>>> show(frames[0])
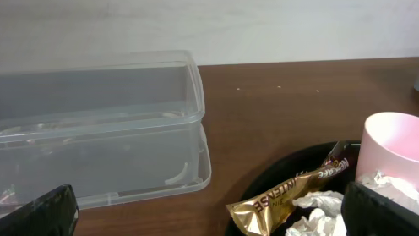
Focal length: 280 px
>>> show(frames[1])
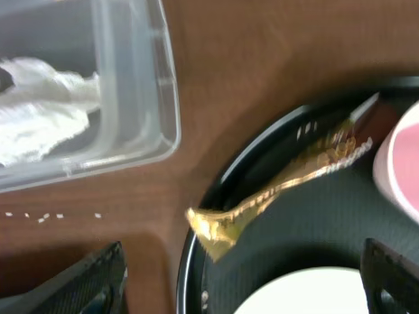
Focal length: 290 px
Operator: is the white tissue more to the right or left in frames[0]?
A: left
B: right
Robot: B
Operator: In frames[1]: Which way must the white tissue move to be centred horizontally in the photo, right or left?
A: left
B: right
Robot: B
